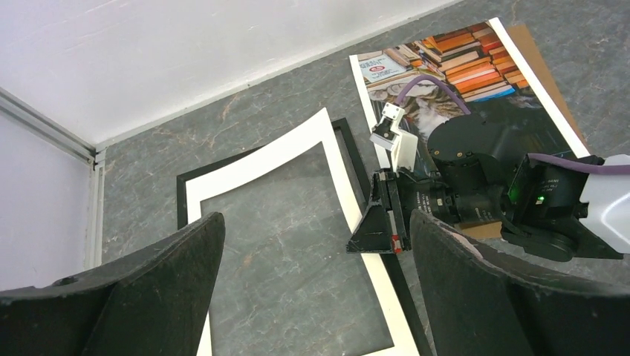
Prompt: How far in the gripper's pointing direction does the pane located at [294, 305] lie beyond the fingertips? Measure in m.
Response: Roughly 0.073 m

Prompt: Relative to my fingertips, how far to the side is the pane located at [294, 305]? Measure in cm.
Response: 3.5 cm to the left

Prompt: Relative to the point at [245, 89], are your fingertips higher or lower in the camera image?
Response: Lower

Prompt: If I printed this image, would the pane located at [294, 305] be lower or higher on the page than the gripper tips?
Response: Lower

